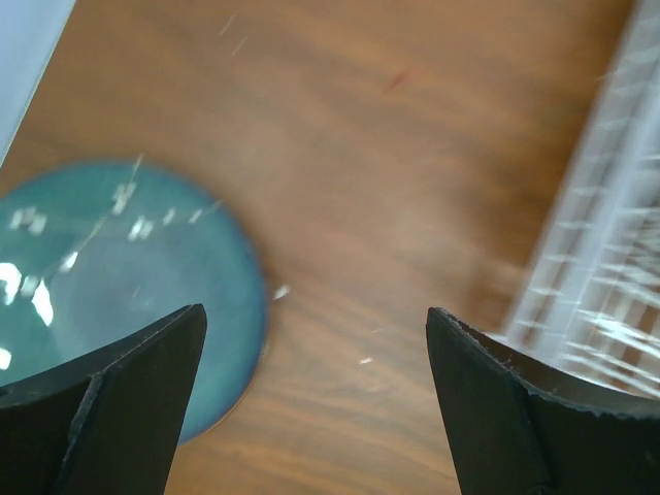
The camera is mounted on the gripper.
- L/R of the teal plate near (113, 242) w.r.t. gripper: left
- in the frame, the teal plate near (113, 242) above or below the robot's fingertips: above
